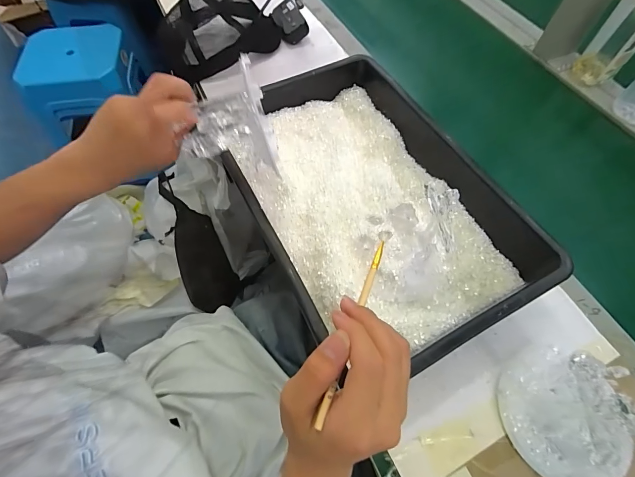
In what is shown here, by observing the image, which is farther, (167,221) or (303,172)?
(167,221)

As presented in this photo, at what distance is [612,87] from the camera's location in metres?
0.604

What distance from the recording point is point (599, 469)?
1.036 feet

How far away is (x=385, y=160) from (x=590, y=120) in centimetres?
47.2

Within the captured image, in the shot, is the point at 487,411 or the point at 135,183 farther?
the point at 135,183

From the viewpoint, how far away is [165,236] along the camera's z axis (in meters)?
0.849

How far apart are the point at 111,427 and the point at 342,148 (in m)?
0.417

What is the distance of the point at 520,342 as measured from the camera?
0.380 m

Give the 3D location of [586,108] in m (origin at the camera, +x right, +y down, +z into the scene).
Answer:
(0.522, -0.252, 0.630)

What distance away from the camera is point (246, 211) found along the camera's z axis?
921 mm

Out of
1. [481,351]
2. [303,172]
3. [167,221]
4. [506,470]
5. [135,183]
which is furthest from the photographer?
[135,183]

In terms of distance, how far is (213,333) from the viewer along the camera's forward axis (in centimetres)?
45.9

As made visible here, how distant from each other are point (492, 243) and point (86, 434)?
45.7cm

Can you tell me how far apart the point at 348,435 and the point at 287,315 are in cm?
30.0

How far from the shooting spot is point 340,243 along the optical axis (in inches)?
15.72

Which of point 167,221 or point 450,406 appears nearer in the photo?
point 450,406

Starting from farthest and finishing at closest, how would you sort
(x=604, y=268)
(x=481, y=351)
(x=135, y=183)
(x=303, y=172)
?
(x=135, y=183), (x=604, y=268), (x=303, y=172), (x=481, y=351)

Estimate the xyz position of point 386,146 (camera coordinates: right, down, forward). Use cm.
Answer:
(10.2, -13.6, 48.1)

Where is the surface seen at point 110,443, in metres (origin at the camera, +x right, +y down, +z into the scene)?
(-0.171, 0.168, 0.267)

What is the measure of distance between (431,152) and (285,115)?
223mm

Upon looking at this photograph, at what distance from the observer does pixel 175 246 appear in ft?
2.776

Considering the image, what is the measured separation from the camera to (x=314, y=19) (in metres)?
0.713

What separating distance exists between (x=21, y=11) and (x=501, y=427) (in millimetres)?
2495
